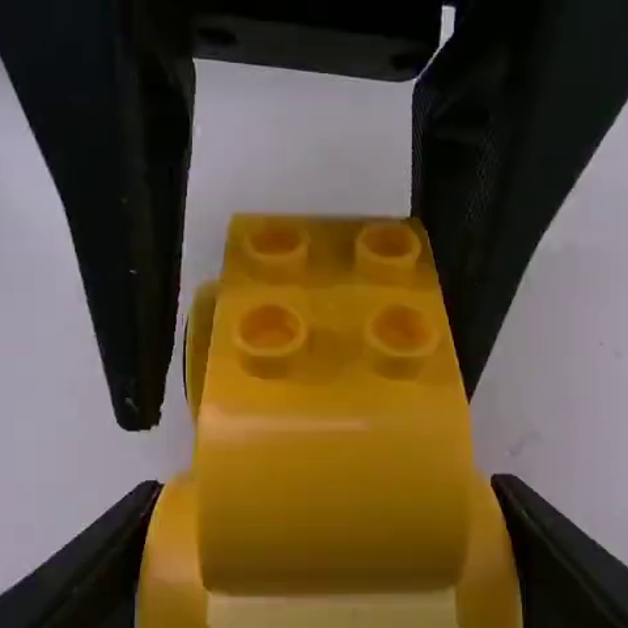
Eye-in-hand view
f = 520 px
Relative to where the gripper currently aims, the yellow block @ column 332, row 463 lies 0.0cm left and 3.1cm up.
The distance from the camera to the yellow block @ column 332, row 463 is 6.1cm.
